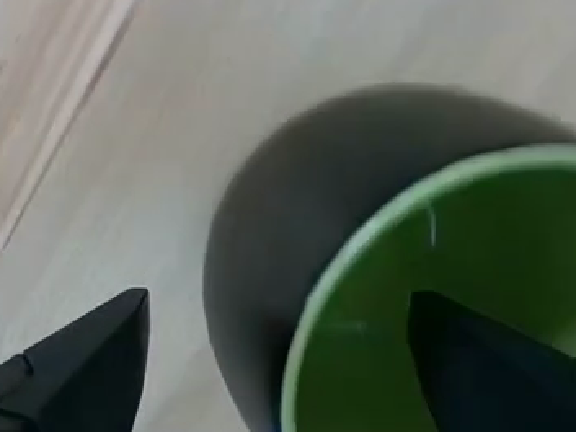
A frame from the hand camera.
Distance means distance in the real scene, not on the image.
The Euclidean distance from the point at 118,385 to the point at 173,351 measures 0.127 m.
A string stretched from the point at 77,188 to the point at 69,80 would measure 0.161 m.
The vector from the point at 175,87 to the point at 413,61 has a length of 0.083 m.
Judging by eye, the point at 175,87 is 0.172 m from the camera.
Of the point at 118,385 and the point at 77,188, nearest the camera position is the point at 118,385.
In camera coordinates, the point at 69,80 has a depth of 0.305 m.
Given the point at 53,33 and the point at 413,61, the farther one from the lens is the point at 53,33.
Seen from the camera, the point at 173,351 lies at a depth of 0.205 m.
